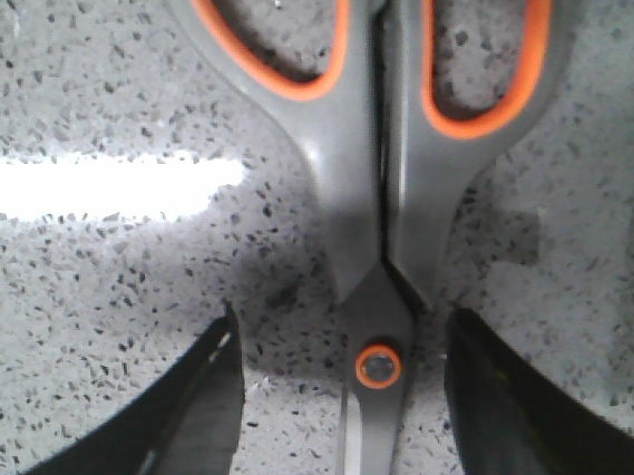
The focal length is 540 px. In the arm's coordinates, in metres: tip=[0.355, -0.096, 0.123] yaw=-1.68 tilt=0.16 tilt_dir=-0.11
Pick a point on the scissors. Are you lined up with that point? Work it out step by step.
Scissors: at (391, 170)
Where the gripper would land: (345, 338)
Offset right in the image ≈ 0.011 m
Offset up in the image ≈ 0.039 m
Image right, in the arm's axes = (cos(yaw), sin(yaw)) = (cos(-1.68), sin(-1.68)) = (-0.109, -0.994)
Image up, in the arm's axes = (-sin(yaw), cos(yaw)) = (0.994, -0.109)
Move = offset right * image right + offset up * image up = 0.011 * (-0.109, -0.994) + 0.039 * (0.994, -0.109) = (0.038, -0.015) m
Target = tip + move = (0.355, -0.096) + (0.038, -0.015) = (0.393, -0.111) m
Length of the move = sqrt(0.038^2 + (-0.015)^2) = 0.041 m
Lined up (within 0.02 m)? 0.041 >= 0.02, so no
